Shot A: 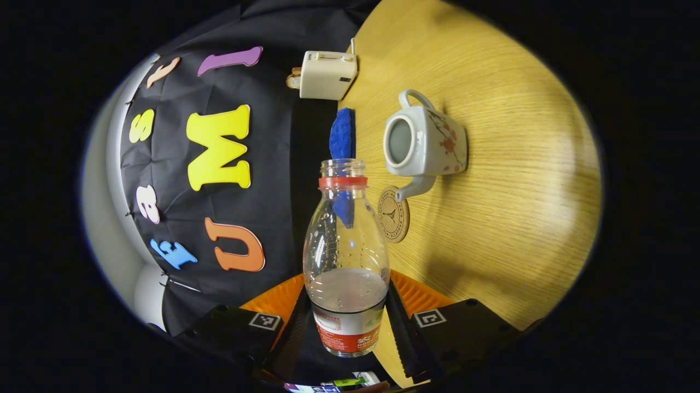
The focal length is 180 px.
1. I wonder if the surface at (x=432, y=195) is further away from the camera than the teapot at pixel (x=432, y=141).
yes
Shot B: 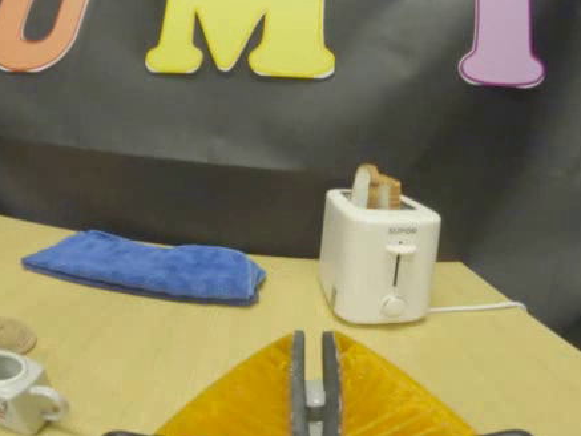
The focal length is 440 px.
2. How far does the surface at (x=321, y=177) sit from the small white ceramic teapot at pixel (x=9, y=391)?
58.9 cm
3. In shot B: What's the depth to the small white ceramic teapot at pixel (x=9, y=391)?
21.5 cm
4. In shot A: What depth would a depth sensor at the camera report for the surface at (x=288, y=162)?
56.0 cm
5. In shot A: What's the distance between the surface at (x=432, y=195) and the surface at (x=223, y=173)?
65.5 cm
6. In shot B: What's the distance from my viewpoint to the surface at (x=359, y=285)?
50.8 cm
